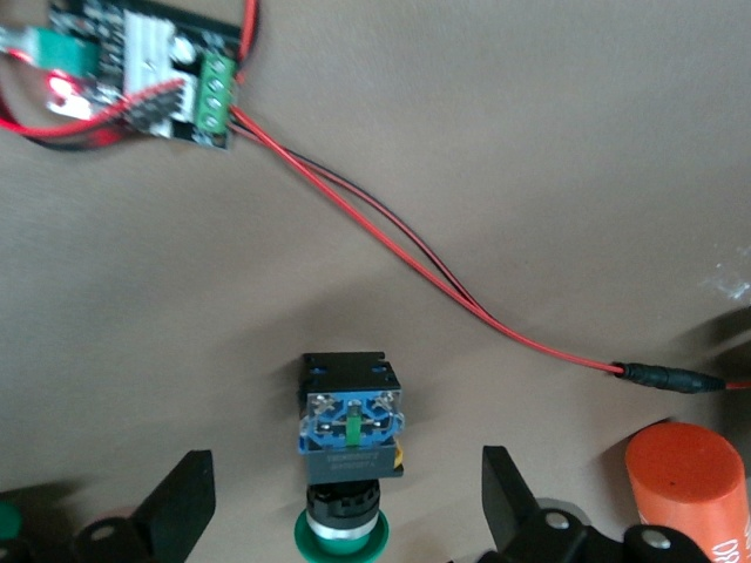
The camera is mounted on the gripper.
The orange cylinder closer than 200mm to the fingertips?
Yes

